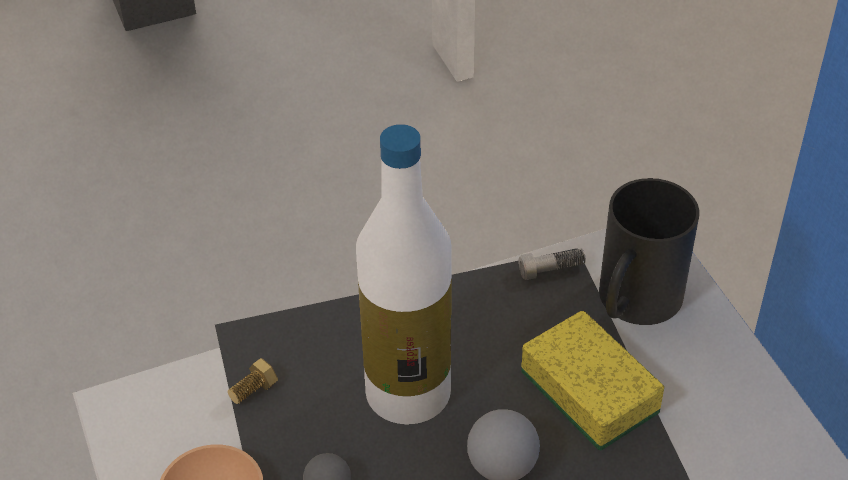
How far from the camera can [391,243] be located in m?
1.055

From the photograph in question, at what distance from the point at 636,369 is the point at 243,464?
0.346m

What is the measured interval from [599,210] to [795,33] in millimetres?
691

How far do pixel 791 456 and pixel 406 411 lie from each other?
0.331m

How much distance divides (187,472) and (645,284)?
0.434m

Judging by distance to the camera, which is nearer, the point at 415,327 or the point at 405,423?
the point at 415,327

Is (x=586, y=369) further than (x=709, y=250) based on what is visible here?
No

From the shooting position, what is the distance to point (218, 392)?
122.7 cm

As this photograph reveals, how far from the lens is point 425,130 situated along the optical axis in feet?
8.796

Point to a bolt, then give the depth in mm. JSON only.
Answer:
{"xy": [253, 381], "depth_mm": 1212}

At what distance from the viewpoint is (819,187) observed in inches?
55.29

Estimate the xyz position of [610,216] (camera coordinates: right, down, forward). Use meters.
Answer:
(0.165, -0.021, 1.219)

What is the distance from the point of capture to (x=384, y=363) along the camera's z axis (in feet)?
3.761

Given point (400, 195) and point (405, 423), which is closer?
point (400, 195)

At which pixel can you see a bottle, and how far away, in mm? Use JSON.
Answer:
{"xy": [404, 291], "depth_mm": 1075}

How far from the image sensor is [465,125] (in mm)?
2690

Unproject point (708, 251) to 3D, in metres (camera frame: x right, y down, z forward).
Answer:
(0.507, 0.020, 2.448)

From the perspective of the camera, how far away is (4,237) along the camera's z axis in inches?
98.12

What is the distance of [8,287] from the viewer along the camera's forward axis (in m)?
2.407
